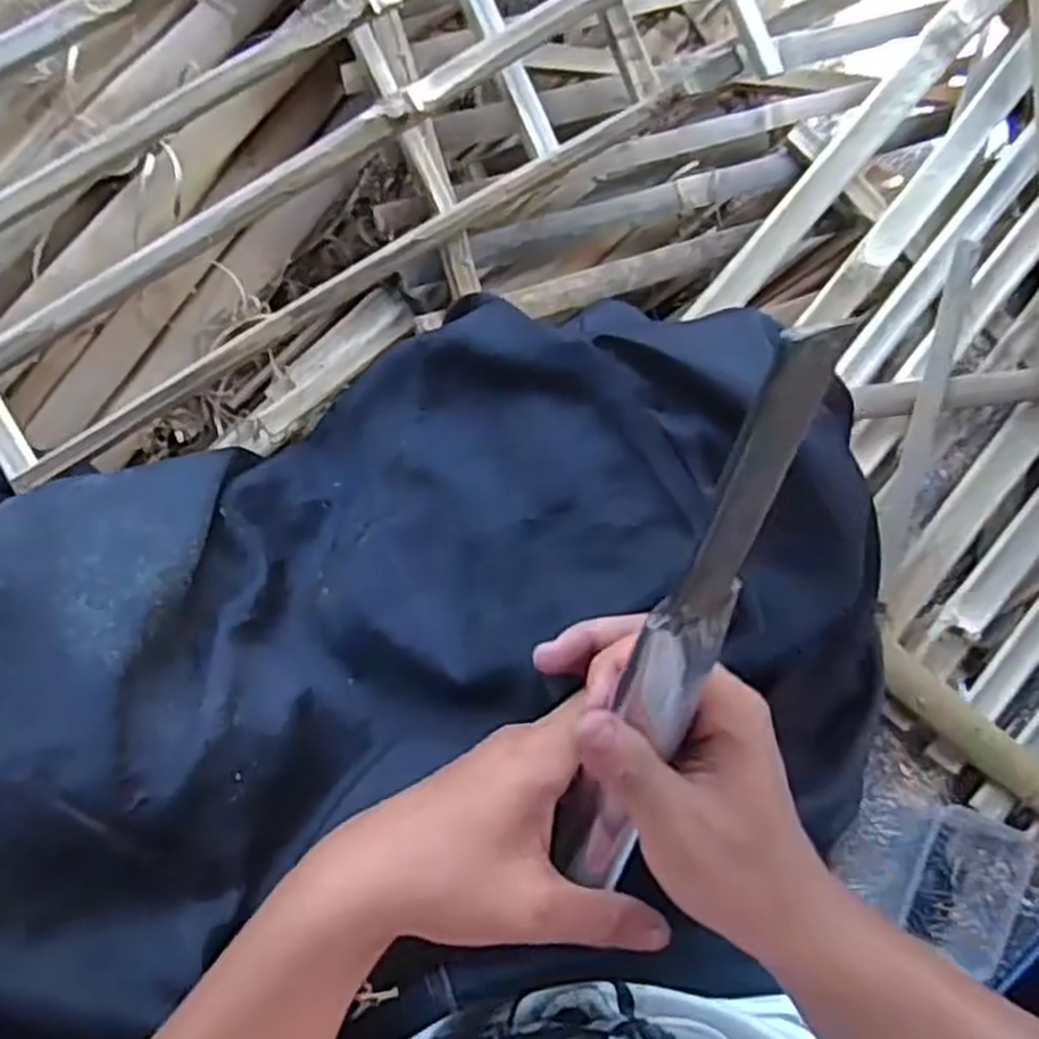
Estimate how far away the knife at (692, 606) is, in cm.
29.7
